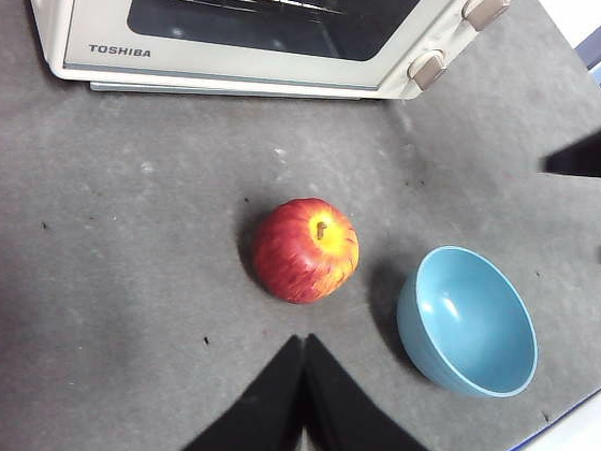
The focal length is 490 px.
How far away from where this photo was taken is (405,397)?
1.243ft

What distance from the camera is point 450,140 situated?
23.32 inches

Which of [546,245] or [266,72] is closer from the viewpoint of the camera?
[266,72]

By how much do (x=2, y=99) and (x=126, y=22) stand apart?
0.341 feet

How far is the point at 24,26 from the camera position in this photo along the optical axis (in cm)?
37.5

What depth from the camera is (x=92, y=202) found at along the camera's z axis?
0.333 metres

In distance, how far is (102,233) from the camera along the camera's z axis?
1.068 feet

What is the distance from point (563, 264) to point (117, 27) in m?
0.533

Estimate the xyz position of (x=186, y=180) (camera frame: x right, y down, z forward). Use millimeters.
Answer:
(-88, -34, 378)

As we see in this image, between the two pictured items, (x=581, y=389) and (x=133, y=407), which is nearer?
(x=133, y=407)

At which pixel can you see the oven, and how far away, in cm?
[254, 14], 35.3 cm

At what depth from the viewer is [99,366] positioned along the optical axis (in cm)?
28.5

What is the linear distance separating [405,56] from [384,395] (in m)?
0.306

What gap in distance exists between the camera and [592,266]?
60.9 cm

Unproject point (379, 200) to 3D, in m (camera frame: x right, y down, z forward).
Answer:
(0.077, -0.025, 0.477)

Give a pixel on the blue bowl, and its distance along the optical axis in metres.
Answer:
(467, 321), 0.429 metres

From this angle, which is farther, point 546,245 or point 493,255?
point 546,245

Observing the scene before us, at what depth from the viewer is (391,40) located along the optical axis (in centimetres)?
43.5

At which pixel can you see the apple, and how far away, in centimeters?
(305,249), 32.4 centimeters

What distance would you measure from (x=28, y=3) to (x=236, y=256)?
0.259 m
